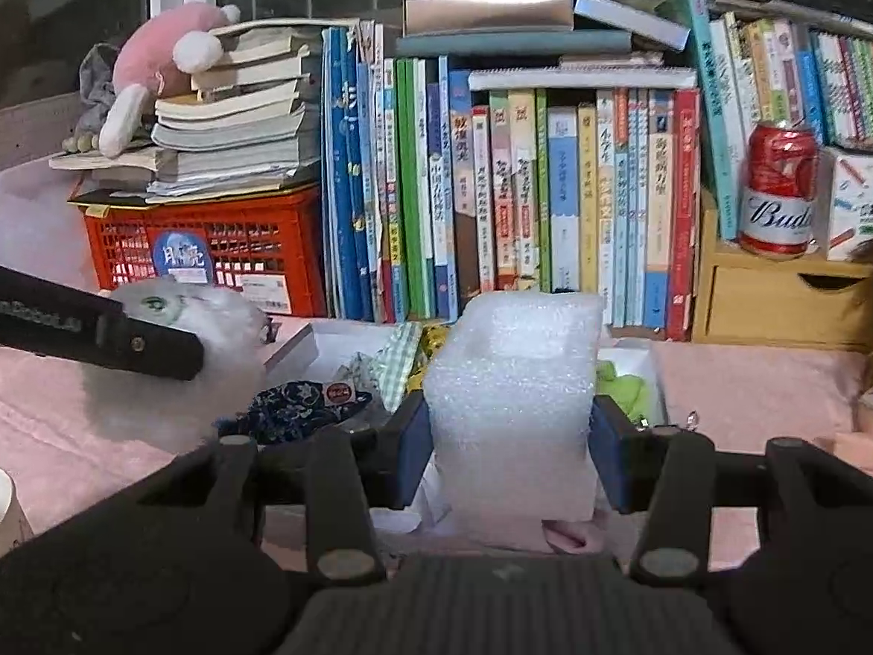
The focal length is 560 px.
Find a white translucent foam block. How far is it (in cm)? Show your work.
Location: (509, 386)
Edge pixels: (428, 402), (590, 407)
Span in the image = √((590 - 428)² + (407 - 402)²) = 162 px
True span ≈ 3.9 cm
Distance from the camera = focal length · true span / span in the image = 560 · 3.9 / 162 = 13.5 cm
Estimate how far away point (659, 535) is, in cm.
6.3
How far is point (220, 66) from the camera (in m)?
0.505
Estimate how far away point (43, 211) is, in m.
0.512
